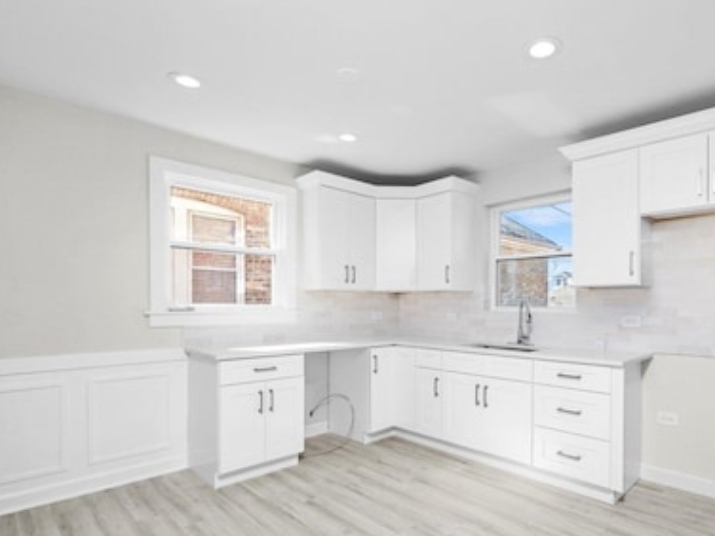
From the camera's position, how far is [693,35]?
195 centimetres

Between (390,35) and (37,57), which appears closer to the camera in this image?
(390,35)

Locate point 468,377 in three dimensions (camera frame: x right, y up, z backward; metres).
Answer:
(0.91, -0.88, -3.46)

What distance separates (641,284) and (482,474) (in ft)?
5.79

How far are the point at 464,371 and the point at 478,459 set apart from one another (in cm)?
70

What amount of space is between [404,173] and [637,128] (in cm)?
228

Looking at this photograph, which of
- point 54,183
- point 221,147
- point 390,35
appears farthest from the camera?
point 221,147

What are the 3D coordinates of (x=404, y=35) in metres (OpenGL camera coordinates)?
(0.25, 1.08, -2.24)

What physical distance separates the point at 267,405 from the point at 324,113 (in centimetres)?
208

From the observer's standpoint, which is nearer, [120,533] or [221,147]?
[120,533]

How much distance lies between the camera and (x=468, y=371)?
11.4 ft

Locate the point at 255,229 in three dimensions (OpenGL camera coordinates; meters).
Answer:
(-0.83, 0.31, -4.33)

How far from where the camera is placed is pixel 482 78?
2573mm

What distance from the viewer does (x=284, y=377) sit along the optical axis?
138 inches

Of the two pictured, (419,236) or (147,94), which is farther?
(419,236)

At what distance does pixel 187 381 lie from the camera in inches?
145

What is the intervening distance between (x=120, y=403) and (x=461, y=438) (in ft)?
8.04

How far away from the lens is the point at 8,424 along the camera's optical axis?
10.1ft

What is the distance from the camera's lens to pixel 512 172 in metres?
4.01

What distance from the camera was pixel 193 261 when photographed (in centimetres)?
397

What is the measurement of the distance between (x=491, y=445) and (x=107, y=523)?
245 cm

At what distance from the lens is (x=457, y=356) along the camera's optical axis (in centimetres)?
359

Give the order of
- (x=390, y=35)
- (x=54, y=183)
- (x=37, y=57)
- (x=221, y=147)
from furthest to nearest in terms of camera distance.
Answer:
(x=221, y=147)
(x=54, y=183)
(x=37, y=57)
(x=390, y=35)
